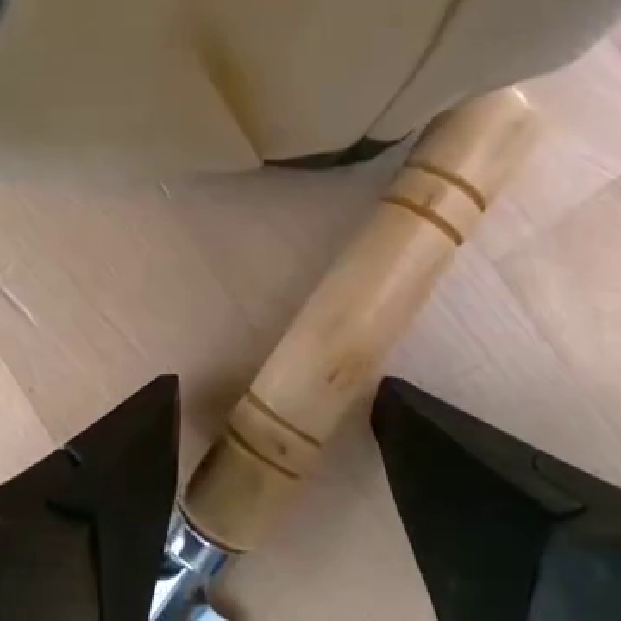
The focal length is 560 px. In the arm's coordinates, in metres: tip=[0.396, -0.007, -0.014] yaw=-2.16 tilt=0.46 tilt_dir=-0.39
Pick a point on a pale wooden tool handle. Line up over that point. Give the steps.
Pale wooden tool handle: at (318, 373)
Going straight down, the gripper lands at: (288, 404)
Offset right in the image ≈ 0.005 m
Offset up in the image ≈ 0.007 m
Image right, in the arm's axes = (cos(yaw), sin(yaw)) = (cos(-2.16), sin(-2.16)) = (-0.556, -0.831)
Image up, in the arm's axes = (-sin(yaw), cos(yaw)) = (0.831, -0.556)
Move = offset right × image right + offset up × image up = 0.005 × (-0.556, -0.831) + 0.007 × (0.831, -0.556) = (0.003, -0.008) m
Goal = tip + move = (0.396, -0.007) + (0.003, -0.008) = (0.399, -0.015) m
Distance to move = √(0.003² + (-0.008)²) = 0.009 m
Lined up before moving (within 0.02 m)? 0.009 < 0.02, so yes
